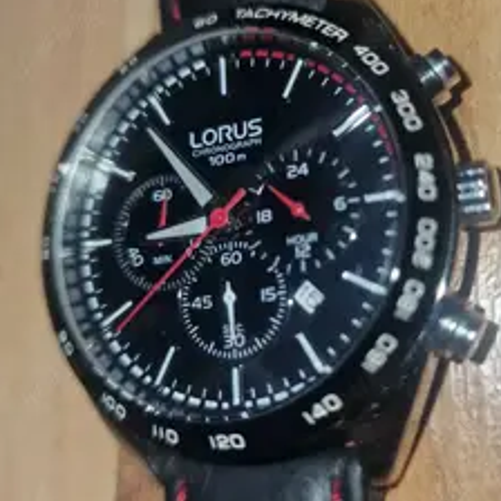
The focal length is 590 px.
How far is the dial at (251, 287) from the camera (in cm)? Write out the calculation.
Edges: (254, 5), (254, 463)
Physical size ≈ 4.2 cm
Apparent size = 463 − 5 = 458 px
Depth = focal length × physical size ÷ apparent size = 590 × 4.2 ÷ 458 = 5.4 cm
